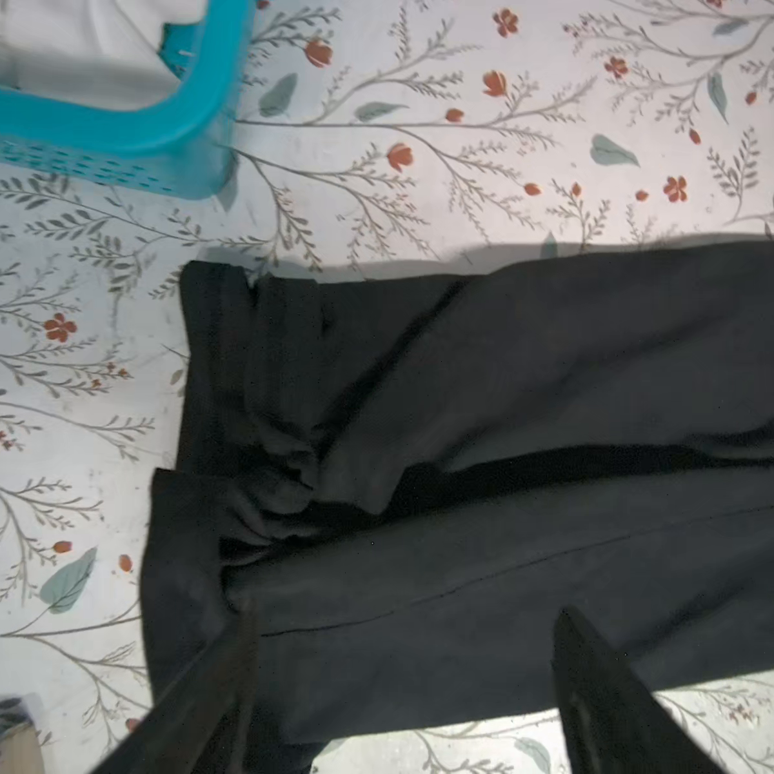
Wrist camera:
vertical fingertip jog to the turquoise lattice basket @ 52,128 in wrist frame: Up 94 mm.
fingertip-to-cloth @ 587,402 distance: 175 mm.
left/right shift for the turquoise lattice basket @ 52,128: Left 104 mm.
